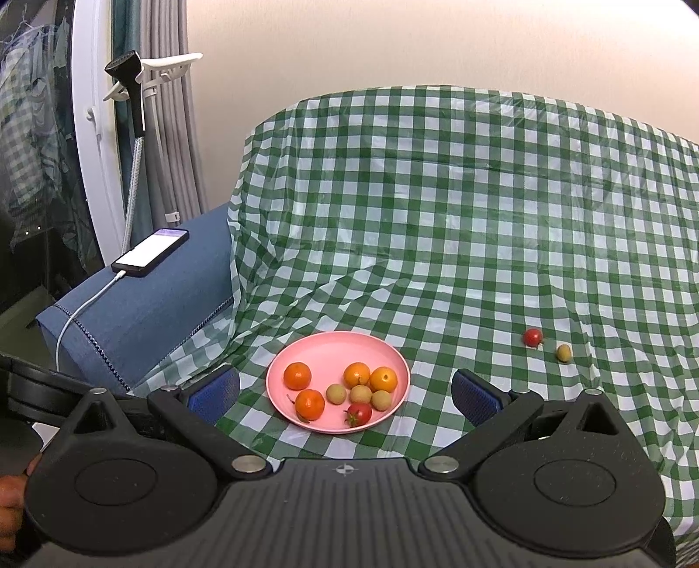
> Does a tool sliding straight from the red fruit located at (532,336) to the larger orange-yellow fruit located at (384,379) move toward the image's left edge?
yes
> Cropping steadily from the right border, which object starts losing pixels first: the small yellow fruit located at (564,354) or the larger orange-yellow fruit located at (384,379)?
the small yellow fruit
